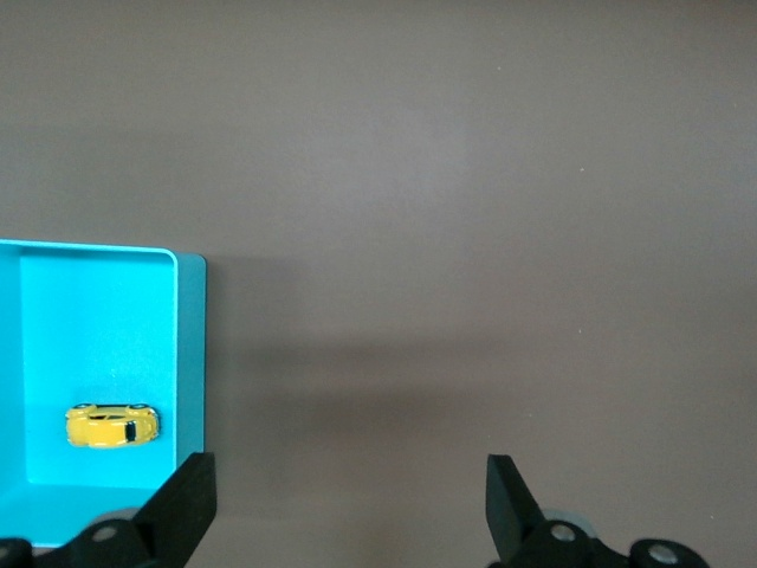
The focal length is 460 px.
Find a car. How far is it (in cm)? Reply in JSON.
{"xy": [92, 425], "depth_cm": 52.2}
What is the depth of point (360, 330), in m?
0.56
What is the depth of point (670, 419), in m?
0.58
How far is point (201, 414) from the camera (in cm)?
56.1
